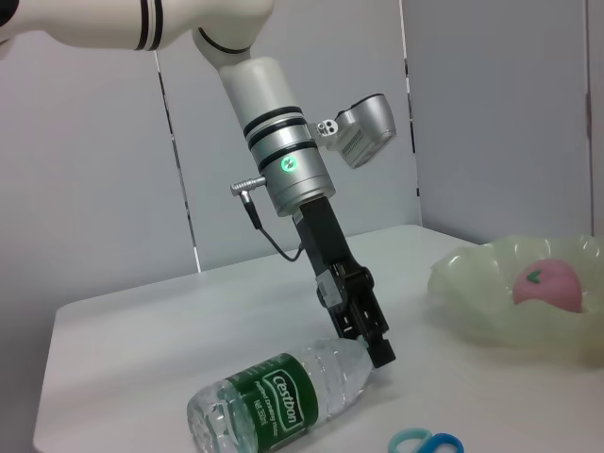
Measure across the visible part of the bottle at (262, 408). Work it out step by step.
Real span ≈ 15.1 cm
Edges: (194, 438), (371, 361)
Apparent span = sqrt((371 - 194)^2 + (438 - 361)^2) = 193 px
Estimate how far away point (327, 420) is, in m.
0.457
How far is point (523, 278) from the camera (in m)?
0.589
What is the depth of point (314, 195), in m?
0.490
